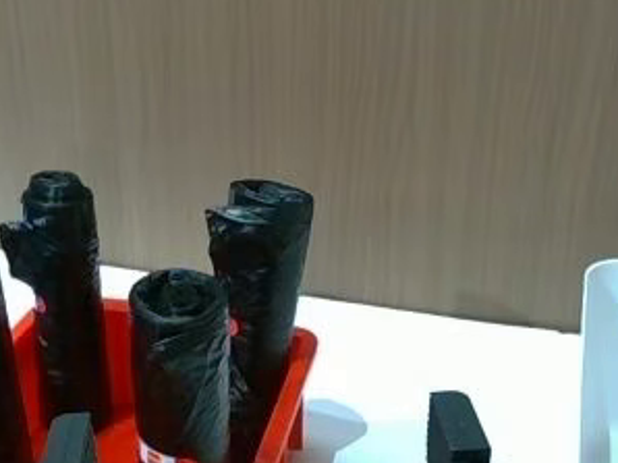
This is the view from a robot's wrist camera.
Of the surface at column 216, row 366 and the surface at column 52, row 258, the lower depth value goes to the surface at column 216, row 366.
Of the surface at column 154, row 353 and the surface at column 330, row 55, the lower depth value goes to the surface at column 154, row 353.
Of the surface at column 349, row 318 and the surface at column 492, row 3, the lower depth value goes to the surface at column 492, row 3.
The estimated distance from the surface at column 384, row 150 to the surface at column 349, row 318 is 13.5 centimetres.
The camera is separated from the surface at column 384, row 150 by 60.3 centimetres.
